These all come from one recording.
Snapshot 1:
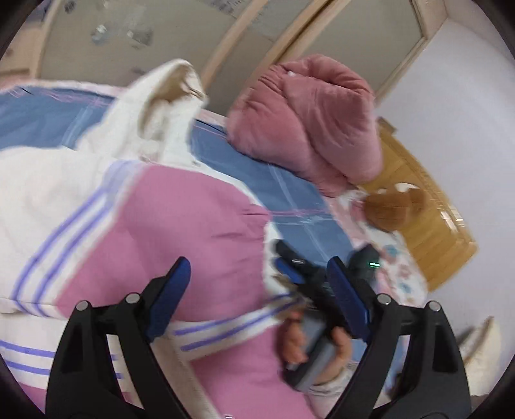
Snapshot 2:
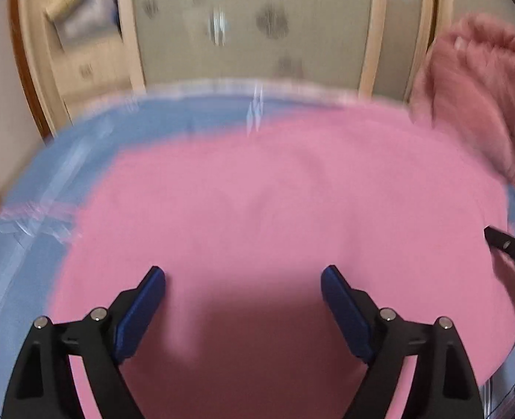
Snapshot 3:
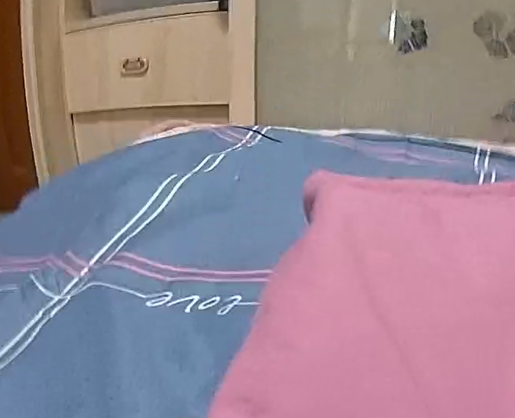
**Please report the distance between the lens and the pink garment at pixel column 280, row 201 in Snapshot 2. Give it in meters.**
About 0.150 m

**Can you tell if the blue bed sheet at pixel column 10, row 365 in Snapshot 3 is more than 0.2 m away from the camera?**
Yes

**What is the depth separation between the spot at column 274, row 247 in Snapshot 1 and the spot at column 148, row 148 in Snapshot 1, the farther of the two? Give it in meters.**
About 0.097 m

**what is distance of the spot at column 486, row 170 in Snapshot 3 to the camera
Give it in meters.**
About 0.509 m

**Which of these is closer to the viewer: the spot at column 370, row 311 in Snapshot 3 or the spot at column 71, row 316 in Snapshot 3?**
The spot at column 370, row 311 in Snapshot 3

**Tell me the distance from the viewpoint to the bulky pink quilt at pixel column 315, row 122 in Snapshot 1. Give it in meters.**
About 0.556 m

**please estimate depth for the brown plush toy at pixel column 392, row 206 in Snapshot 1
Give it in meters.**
About 0.726 m

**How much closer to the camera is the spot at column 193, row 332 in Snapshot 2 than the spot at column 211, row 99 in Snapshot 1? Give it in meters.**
0.681 m

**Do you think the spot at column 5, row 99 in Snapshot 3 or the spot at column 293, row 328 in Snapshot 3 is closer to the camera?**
The spot at column 293, row 328 in Snapshot 3

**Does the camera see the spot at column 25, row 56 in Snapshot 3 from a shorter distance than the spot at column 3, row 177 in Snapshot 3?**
Yes

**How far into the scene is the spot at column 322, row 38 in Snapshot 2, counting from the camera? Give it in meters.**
About 0.525 m

